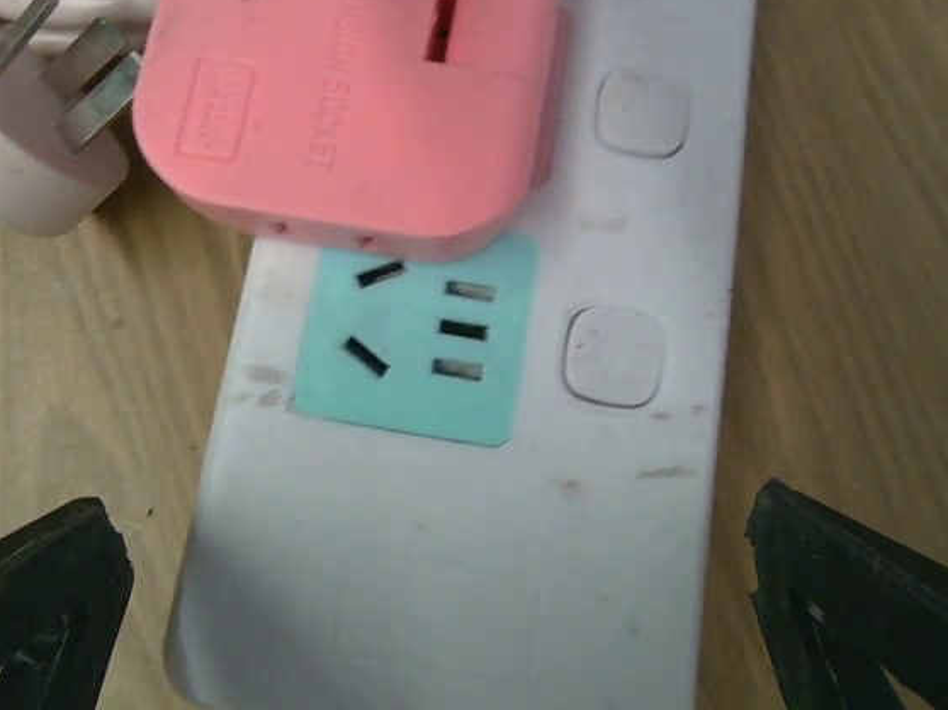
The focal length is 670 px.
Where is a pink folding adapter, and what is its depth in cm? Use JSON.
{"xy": [342, 89], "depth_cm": 9.2}
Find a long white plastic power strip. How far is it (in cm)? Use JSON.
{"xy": [369, 569], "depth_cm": 9.7}
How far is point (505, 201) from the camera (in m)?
0.091
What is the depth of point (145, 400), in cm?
13.1
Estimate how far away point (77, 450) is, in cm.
12.8
